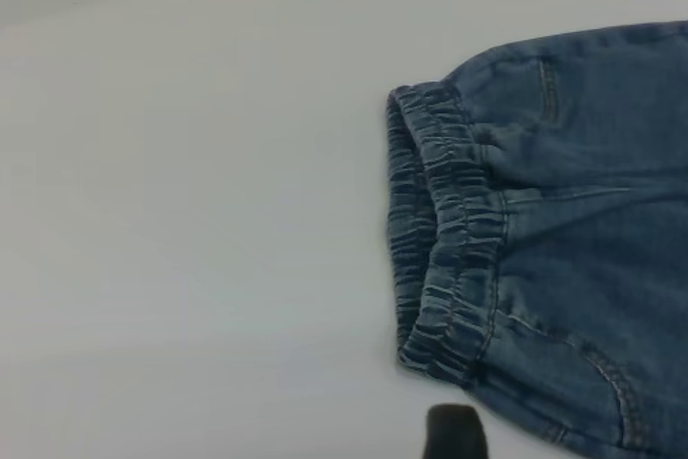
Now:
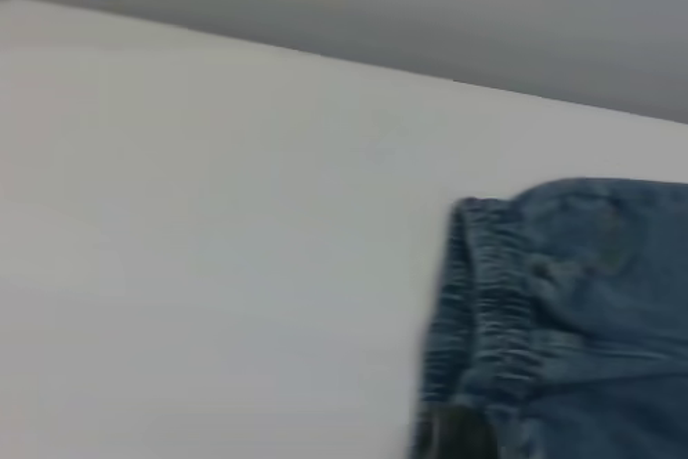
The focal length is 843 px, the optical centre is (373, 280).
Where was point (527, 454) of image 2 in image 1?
[508, 309]
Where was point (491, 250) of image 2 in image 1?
[432, 130]
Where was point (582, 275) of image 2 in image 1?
[527, 134]
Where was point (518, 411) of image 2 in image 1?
[492, 272]
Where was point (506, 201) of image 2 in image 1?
[439, 81]
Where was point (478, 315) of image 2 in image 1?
[433, 193]
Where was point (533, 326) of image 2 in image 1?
[489, 191]
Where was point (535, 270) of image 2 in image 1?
[480, 138]
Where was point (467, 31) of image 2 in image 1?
out of view
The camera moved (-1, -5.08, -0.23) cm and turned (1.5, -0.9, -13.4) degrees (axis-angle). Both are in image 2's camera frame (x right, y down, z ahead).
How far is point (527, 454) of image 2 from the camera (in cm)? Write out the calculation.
In image 1: (508, 309)
Lens distortion: small
Without the rotation = (508, 309) rotated by (-1.5, 0.9, 13.4) degrees = (509, 363)
Disparity in y = 363 - 454 = -91 px
Pixels from centre = 363 - 280 = 83 px
Depth = (focal length × move down - pixels from centre × move ahead) / disparity = (843 × (-5.08) - 83 × (-0.23)) / (-91) = (-4282.44 - (-19.09)) / (-91) = -4263.35 / (-91) = 46.9 cm
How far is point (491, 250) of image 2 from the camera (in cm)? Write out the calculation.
In image 1: (432, 130)
Lens distortion: small
Without the rotation = (432, 130) rotated by (-1.5, 0.9, 13.4) degrees = (475, 171)
Disparity in y = 171 - 250 = -79 px
Pixels from centre = 171 - 280 = -109 px
Depth = (focal length × move down - pixels from centre × move ahead) / disparity = (843 × (-5.08) - (-109) × (-0.23)) / (-79) = (-4282.44 - 25.07) / (-79) = -4307.51 / (-79) = 54.5 cm
